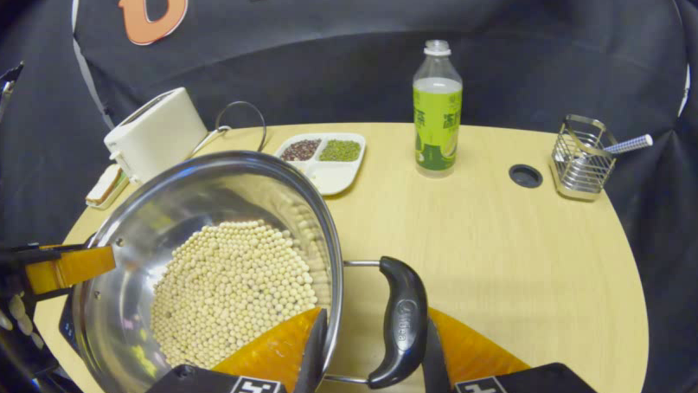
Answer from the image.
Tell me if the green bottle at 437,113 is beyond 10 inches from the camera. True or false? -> True.
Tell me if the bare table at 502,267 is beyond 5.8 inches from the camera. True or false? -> True.
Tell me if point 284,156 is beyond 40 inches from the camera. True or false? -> False.
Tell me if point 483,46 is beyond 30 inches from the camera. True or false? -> False.
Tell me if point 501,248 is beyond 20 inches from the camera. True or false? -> False.
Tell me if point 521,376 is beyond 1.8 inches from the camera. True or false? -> True.
